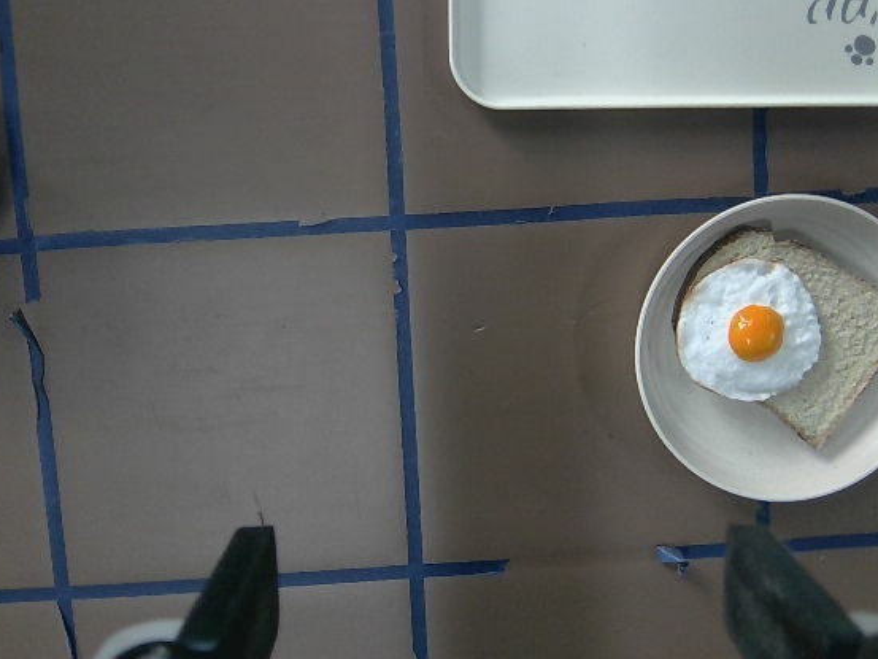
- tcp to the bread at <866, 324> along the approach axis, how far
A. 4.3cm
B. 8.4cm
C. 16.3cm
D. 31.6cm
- D
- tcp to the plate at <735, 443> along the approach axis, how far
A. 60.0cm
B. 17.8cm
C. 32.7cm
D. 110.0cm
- C
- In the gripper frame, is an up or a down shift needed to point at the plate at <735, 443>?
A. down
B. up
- A
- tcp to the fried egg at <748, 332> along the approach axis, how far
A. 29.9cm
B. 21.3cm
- A
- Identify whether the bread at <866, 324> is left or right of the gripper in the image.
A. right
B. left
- A
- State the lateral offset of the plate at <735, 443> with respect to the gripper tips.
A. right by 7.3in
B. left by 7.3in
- A
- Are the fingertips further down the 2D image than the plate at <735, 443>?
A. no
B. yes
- B
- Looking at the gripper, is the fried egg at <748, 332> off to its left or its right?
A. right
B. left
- A
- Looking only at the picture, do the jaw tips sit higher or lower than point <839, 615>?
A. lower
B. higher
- B
